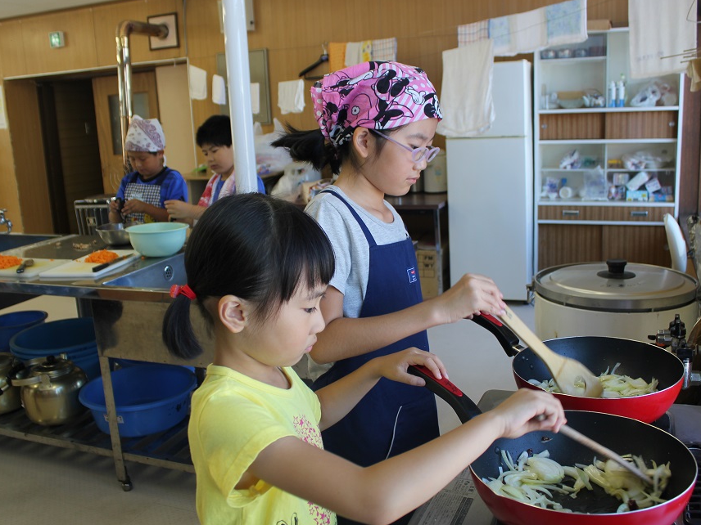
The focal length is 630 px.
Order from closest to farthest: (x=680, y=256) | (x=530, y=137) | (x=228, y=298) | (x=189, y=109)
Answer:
(x=228, y=298) < (x=680, y=256) < (x=530, y=137) < (x=189, y=109)

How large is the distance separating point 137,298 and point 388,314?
4.40 ft

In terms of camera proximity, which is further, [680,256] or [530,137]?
[530,137]

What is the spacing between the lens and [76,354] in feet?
9.56

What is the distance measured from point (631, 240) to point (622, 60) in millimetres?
1324

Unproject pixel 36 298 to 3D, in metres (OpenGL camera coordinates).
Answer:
(-2.81, -0.32, -5.57)

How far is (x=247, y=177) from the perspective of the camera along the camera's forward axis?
2.22m

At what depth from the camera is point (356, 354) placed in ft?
4.00

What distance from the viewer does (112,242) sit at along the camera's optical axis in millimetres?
2972

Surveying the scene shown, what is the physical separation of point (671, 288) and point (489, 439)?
4.35ft

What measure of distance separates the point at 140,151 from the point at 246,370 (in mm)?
2662

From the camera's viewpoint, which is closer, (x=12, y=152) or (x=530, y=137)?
(x=530, y=137)

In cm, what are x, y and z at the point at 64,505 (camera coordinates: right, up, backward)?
(-112, -95, -244)

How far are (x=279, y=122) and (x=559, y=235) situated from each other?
251 centimetres

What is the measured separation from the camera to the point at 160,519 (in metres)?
2.33

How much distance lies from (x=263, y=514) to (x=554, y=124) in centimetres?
452

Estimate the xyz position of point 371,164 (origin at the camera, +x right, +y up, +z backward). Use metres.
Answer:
(0.04, 0.20, -1.29)

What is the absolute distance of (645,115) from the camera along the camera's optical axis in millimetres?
4565

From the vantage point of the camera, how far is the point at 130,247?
302cm

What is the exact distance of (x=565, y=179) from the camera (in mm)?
5035

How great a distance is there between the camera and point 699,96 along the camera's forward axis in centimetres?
443

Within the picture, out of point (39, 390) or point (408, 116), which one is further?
point (39, 390)

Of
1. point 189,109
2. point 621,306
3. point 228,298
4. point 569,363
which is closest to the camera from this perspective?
point 228,298
